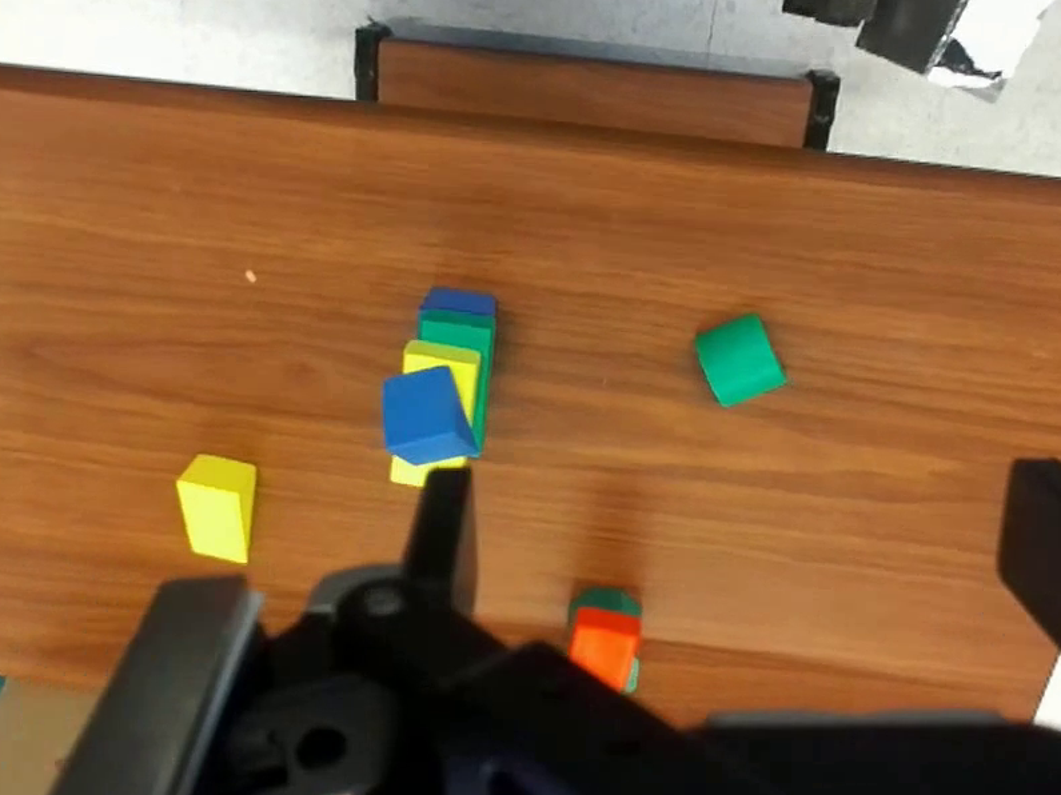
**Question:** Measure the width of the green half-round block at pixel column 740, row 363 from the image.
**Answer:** 1.2 inches

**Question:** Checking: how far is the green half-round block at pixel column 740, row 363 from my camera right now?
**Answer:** 16.5 inches

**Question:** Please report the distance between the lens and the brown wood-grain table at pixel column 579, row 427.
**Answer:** 18.2 inches

